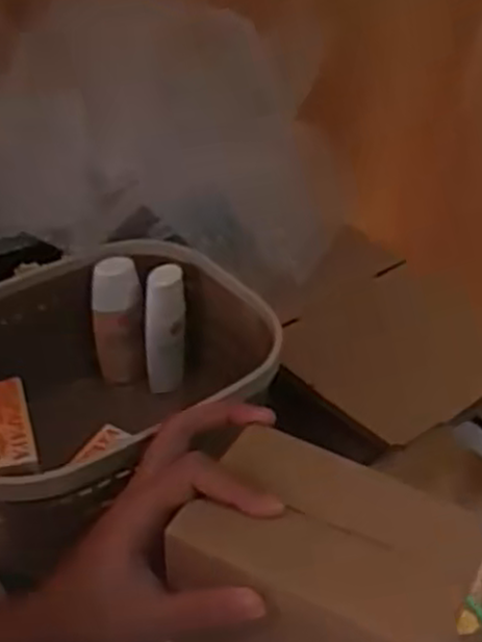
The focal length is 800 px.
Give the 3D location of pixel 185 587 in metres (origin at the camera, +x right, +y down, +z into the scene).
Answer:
(-0.026, 0.121, 0.352)

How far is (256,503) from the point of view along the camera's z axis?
0.357 meters

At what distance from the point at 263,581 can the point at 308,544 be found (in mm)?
26

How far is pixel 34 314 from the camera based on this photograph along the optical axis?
1.801 feet

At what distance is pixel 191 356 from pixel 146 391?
0.041 metres

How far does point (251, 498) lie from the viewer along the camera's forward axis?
358 millimetres

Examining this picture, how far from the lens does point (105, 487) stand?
17.00 inches

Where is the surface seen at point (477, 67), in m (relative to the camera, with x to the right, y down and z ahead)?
(0.238, -0.247, 0.864)

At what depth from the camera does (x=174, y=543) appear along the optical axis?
1.144ft

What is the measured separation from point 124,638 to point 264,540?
0.083 metres

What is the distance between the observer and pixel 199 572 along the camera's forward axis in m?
0.346

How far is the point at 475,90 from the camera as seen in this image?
89.0 cm

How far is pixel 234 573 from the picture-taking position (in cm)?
33.9

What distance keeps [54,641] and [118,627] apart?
1.43 inches

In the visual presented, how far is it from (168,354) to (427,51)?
1.490 ft

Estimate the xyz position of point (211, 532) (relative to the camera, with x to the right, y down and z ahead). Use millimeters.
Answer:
(-13, 94, 348)

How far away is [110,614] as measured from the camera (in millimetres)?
358

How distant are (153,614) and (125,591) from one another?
1.9 cm
